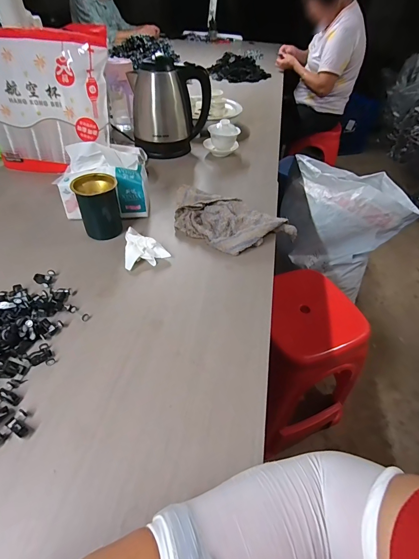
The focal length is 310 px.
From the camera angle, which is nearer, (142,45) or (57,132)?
(57,132)

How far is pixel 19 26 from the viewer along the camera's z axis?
0.630 metres

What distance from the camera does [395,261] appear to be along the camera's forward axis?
5.504ft

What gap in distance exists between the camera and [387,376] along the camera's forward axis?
1.201m

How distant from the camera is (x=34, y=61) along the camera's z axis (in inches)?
24.17

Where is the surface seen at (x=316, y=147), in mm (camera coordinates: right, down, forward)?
(643, -791, 1834)

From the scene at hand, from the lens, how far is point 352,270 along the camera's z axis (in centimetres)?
113.6

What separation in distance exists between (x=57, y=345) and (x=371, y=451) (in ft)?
3.542

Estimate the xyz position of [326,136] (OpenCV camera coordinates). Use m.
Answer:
(0.685, -0.835, 1.785)

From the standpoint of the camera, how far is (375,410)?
1.104 m

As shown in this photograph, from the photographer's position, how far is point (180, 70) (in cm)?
75.6

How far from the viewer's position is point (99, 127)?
69.1 centimetres

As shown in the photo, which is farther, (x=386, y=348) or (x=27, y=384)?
(x=386, y=348)

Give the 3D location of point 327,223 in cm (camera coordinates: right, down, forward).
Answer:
(40.5, -19.3, 105.2)

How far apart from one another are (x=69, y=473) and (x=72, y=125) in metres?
0.673

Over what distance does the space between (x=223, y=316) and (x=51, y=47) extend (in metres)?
0.627

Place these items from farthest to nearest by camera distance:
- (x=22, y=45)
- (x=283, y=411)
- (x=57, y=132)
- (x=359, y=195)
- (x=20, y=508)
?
(x=359, y=195), (x=283, y=411), (x=57, y=132), (x=22, y=45), (x=20, y=508)

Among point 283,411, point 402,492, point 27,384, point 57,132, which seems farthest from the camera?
point 283,411

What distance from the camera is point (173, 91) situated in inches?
30.88

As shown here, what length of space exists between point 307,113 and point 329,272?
43.88 inches

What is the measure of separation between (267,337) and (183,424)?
0.165m

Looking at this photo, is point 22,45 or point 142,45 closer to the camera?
point 22,45

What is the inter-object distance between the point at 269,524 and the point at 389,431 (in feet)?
3.459
